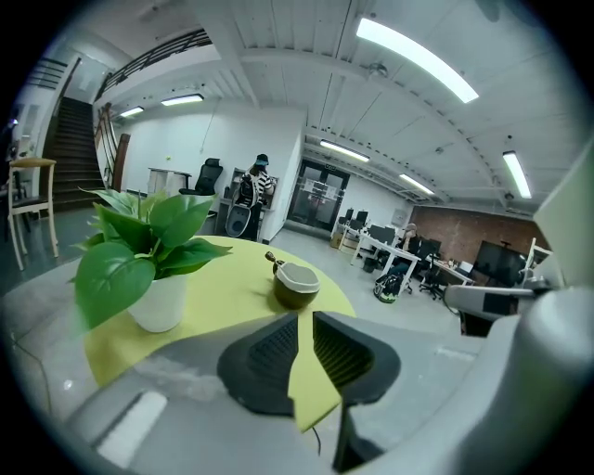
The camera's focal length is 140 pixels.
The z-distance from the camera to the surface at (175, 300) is 12.5 cm.
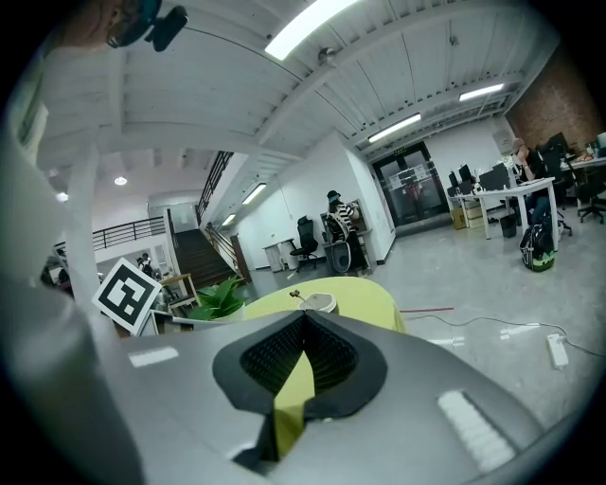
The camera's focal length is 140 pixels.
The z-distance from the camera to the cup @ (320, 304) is 33.5 cm.
